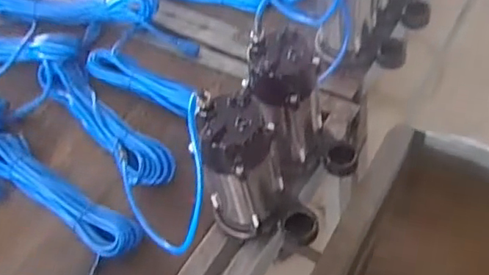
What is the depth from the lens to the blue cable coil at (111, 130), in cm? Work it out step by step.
Edges: (42, 61), (165, 185)
Real size across the view ≈ 30.7 cm
Apparent size = √((165 − 42)² + (185 − 61)²) = 175 px
Focal length ≈ 540 px
Depth = focal length × real size / apparent size = 540 × 30.7 / 175 = 94.7 cm
